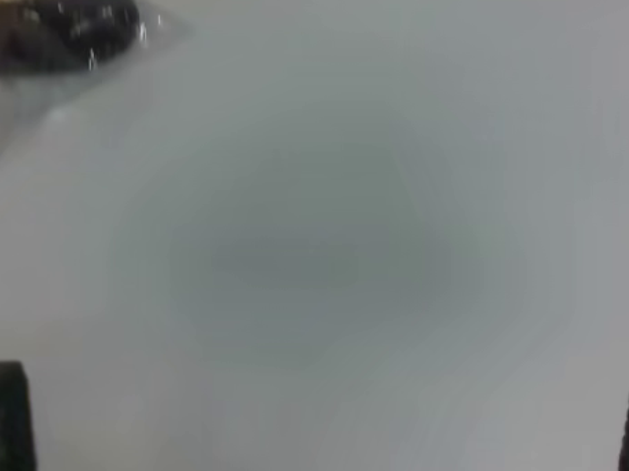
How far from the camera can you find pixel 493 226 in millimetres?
457

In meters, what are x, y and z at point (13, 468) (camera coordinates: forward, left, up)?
(0.116, 0.041, -0.032)

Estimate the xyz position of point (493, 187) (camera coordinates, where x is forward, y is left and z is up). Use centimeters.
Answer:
(47.1, -10.0, 2.7)

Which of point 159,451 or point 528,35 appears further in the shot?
point 528,35

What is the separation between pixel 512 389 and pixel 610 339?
0.059m

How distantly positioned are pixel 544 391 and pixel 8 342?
25.7 cm

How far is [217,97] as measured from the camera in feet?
1.630

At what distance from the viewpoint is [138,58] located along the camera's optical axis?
51.1 centimetres

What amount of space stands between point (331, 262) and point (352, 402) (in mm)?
77

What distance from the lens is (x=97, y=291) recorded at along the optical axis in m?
0.423

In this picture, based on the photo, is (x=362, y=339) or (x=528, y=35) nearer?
(x=362, y=339)

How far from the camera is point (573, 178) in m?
0.478

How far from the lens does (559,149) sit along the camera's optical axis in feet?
1.608

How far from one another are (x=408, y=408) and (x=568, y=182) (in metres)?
0.169

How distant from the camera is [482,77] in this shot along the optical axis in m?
0.518

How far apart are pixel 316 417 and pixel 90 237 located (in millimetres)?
153

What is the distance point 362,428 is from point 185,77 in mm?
239

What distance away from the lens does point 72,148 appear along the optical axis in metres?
0.472

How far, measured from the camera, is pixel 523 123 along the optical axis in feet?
1.638

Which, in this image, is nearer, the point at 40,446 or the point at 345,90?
the point at 40,446

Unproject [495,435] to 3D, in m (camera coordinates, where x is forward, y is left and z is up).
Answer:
(0.392, -0.083, -0.092)
